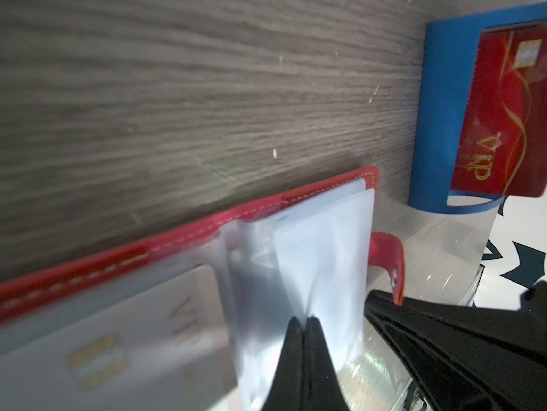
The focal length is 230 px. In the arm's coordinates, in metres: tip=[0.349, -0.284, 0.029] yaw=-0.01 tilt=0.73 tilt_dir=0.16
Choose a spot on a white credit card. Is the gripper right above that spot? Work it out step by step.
White credit card: pixel (141, 360)
Spot straight below the gripper: (275, 315)
Error right in the image ≈ -0.048 m
Error up in the image ≈ 0.022 m, after correcting for the viewing angle (in raw pixels, the point is below the landing spot)
Image right, in the arm's axes = (cos(yaw), sin(yaw)) = (cos(-0.01), sin(-0.01)) = (1.000, -0.010)
Image up, in the arm's axes = (-sin(yaw), cos(yaw)) = (0.010, 1.000)
Move = error right × image right + error up × image up = -0.048 × (1.000, -0.010) + 0.022 × (0.010, 1.000) = (-0.048, 0.022) m
Goal = tip + move = (0.349, -0.284) + (-0.048, 0.022) = (0.301, -0.262) m
Length of the move = √((-0.048)² + 0.022²) = 0.053 m
Lined up (within 0.02 m)? 0.053 ≥ 0.02, so no
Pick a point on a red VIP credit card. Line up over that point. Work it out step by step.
Red VIP credit card: pixel (535, 63)
Spot straight below the gripper: (275, 315)
Error right in the image ≈ 0.125 m
Error up in the image ≈ 0.100 m
Image right, in the arm's axes = (cos(yaw), sin(yaw)) = (cos(-0.01), sin(-0.01)) = (1.000, -0.010)
Image up, in the arm's axes = (-sin(yaw), cos(yaw)) = (0.010, 1.000)
Move = error right × image right + error up × image up = 0.125 × (1.000, -0.010) + 0.100 × (0.010, 1.000) = (0.126, 0.099) m
Goal = tip + move = (0.349, -0.284) + (0.126, 0.099) = (0.475, -0.185) m
Length of the move = √(0.126² + 0.099²) = 0.160 m
Lined up before moving (within 0.02 m)? 0.160 ≥ 0.02, so no
